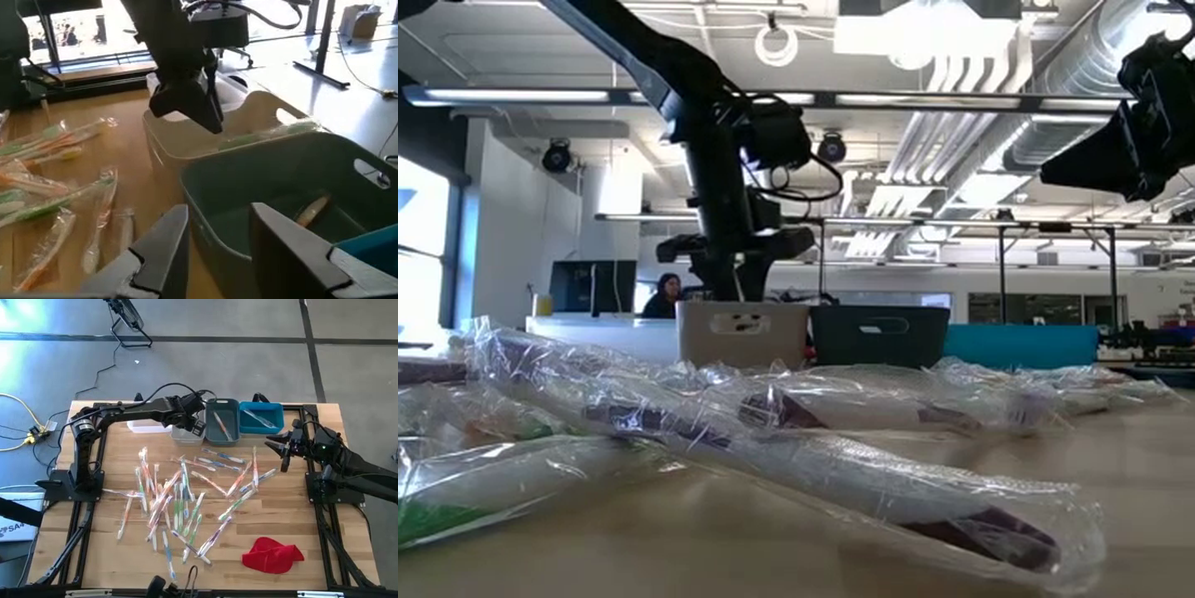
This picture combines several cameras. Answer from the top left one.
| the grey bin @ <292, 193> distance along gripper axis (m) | 0.288 |
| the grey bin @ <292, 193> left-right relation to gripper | right |
